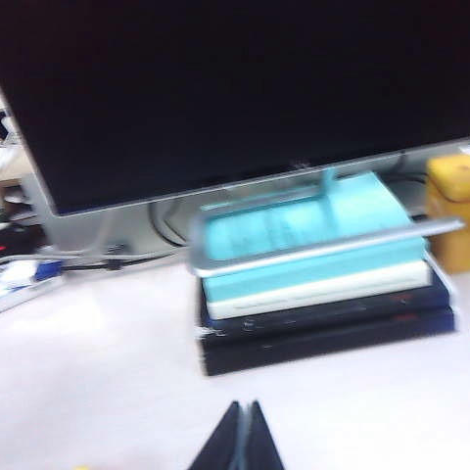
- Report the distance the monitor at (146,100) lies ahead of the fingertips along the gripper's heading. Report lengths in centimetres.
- Around 36.7 cm
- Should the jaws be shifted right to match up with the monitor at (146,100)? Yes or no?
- No
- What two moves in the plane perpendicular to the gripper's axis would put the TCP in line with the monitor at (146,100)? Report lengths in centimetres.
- Left by 13.2 cm, down by 3.3 cm
